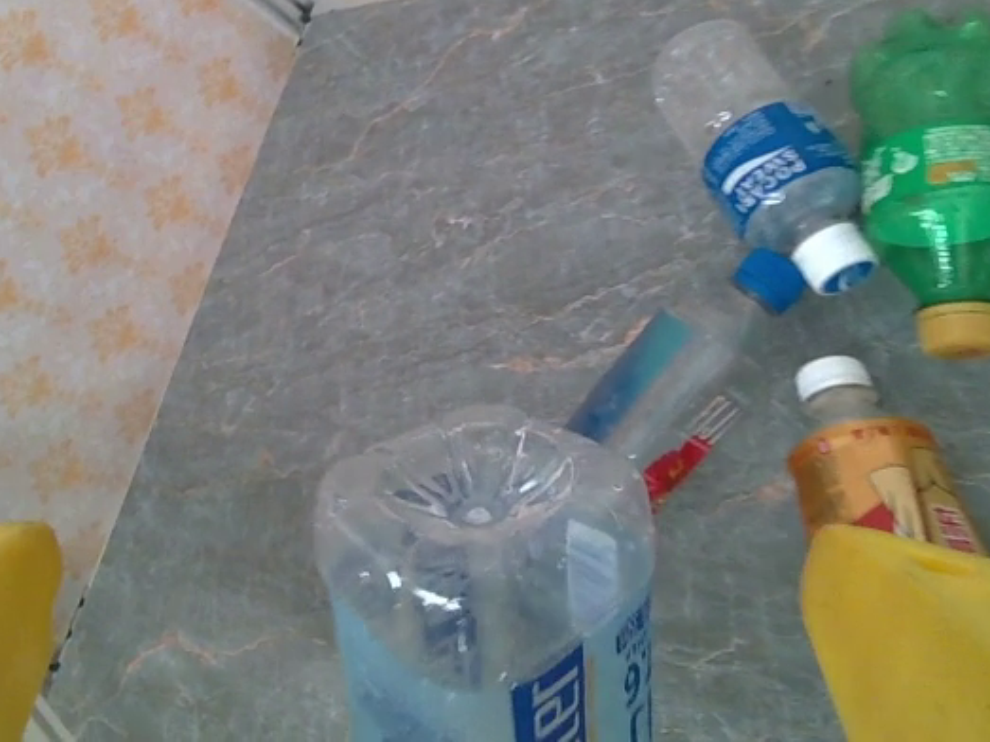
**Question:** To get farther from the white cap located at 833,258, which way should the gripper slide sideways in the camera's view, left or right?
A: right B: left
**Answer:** B

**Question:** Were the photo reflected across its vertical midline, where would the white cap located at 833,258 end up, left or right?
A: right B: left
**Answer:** B

